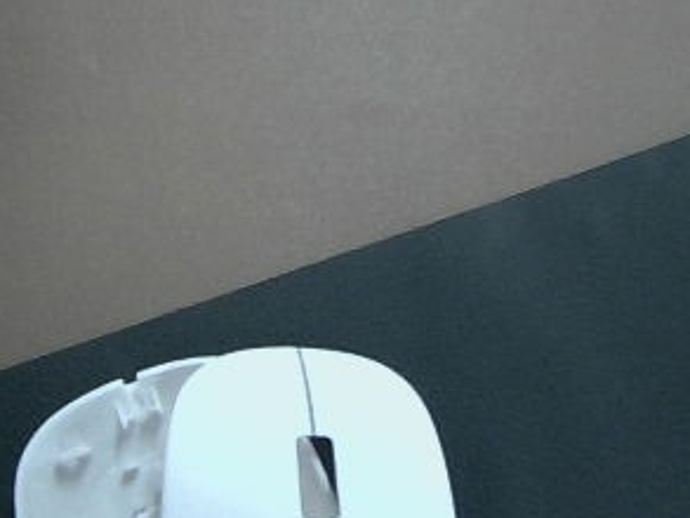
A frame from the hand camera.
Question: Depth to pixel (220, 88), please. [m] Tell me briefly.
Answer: In this image, the depth of pixel (220, 88) is roughly 0.255 m.

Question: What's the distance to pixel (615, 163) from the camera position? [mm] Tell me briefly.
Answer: The range from the camera to pixel (615, 163) is 262 mm.

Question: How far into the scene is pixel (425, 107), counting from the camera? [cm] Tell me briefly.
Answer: From the viewpoint of this photo, pixel (425, 107) is 26.1 cm away.

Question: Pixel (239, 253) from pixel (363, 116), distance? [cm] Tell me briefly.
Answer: The segment joining pixel (239, 253) and pixel (363, 116) has a length of 4.5 cm.

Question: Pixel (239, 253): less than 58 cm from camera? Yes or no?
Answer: yes

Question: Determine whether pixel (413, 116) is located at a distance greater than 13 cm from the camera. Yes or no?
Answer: yes

